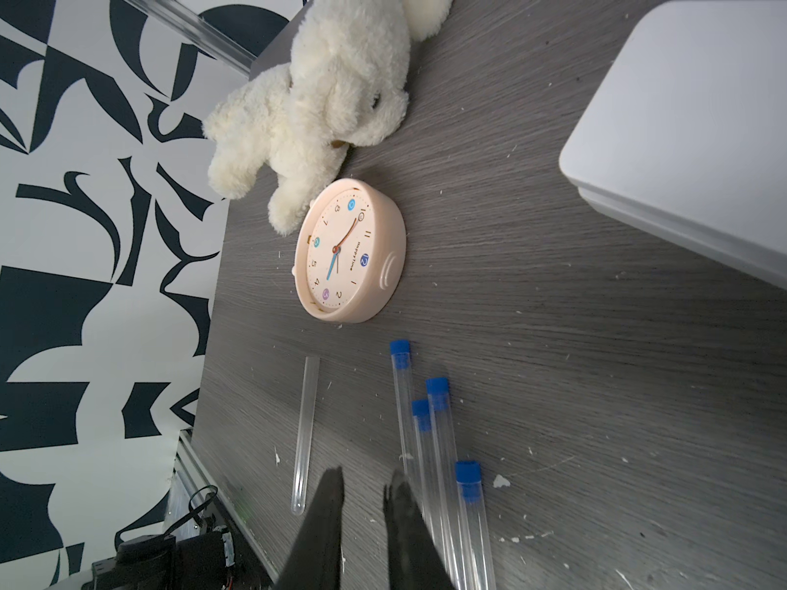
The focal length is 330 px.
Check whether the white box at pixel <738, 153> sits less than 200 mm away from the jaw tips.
Yes.
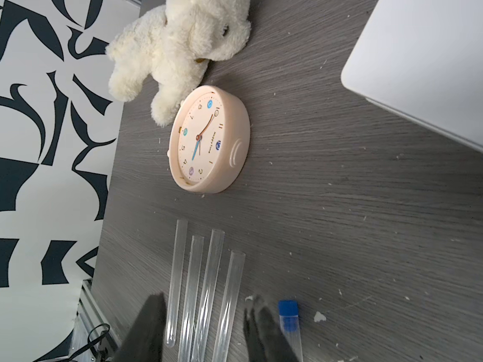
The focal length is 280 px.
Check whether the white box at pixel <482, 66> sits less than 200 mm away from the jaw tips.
Yes.
